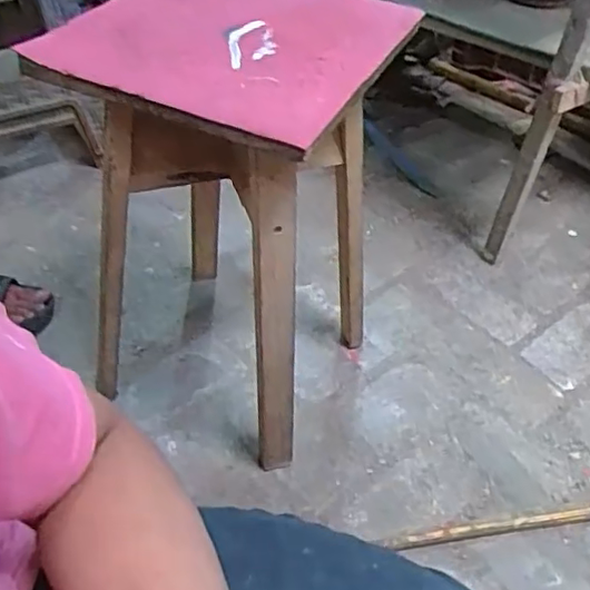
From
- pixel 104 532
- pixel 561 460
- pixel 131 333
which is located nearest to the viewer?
pixel 104 532

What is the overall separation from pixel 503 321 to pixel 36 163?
911 millimetres

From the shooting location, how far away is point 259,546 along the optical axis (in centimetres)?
37.5

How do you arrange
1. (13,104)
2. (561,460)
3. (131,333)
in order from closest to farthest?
(561,460) < (131,333) < (13,104)

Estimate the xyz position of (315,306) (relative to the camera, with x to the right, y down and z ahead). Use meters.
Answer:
(0.033, 0.018, 1.047)

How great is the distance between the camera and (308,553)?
14.08 inches

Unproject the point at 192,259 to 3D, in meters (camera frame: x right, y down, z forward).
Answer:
(-0.167, -0.057, 1.072)

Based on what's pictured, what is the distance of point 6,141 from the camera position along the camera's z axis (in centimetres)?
128.4

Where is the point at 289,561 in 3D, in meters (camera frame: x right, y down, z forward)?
(-0.003, 0.143, 0.357)

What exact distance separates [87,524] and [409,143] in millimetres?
1300

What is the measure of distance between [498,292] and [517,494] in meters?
0.38

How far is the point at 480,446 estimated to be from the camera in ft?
2.92

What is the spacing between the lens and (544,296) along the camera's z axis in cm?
111.7

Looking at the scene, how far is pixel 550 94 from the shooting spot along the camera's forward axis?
0.91 metres

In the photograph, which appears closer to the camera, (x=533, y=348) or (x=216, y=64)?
(x=216, y=64)

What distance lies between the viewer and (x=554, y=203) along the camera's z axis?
4.342 feet

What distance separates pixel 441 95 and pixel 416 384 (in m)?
1.03

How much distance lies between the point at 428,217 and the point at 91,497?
99.0 cm

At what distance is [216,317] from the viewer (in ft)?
3.34

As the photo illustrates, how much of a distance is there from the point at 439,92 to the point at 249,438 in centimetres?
121.2

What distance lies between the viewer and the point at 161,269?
1077mm

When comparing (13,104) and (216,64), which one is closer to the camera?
(216,64)
